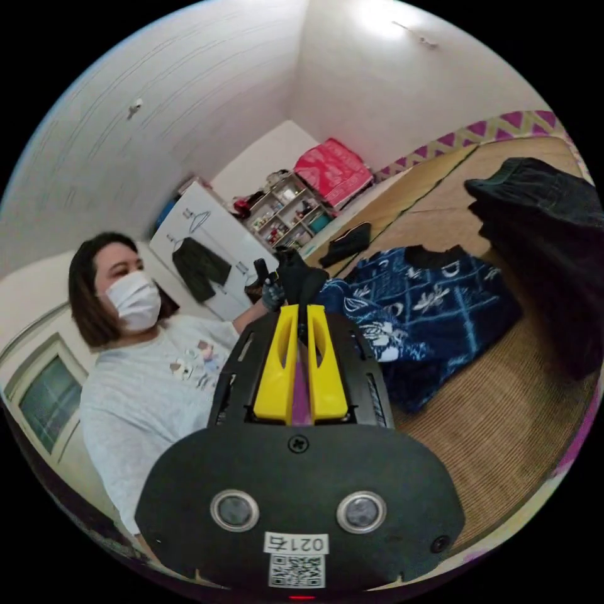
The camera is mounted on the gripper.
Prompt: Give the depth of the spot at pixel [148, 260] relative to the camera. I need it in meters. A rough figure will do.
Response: 2.2

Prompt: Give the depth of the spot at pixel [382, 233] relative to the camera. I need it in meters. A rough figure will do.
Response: 0.8

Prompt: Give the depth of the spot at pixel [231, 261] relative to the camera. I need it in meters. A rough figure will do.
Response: 2.6

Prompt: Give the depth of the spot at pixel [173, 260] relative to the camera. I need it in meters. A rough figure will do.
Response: 2.4

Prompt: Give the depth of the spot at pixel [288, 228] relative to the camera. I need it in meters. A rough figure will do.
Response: 2.9

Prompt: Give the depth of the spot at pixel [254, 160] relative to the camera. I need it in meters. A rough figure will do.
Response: 2.5

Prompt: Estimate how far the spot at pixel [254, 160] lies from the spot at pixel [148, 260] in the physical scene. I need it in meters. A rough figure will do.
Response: 2.5

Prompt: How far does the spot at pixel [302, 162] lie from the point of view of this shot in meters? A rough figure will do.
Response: 2.3

